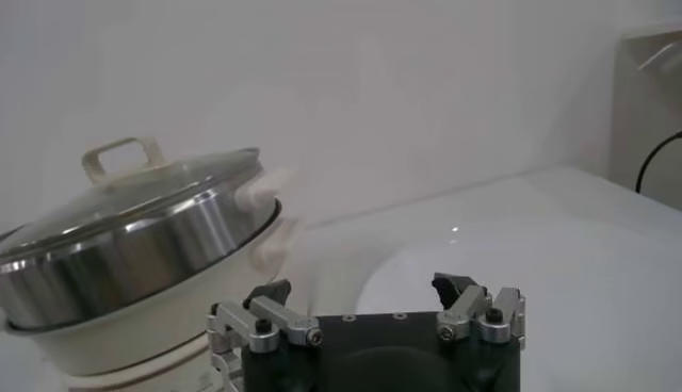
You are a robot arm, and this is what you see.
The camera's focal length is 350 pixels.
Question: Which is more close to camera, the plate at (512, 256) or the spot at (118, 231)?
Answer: the spot at (118, 231)

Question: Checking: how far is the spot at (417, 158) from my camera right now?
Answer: 68.7 cm

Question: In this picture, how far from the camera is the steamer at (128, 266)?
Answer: 30.9 cm

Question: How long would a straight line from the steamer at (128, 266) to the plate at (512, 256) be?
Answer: 42.8 cm

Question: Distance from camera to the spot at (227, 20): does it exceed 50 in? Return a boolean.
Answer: false

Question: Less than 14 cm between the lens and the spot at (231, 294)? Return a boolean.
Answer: false

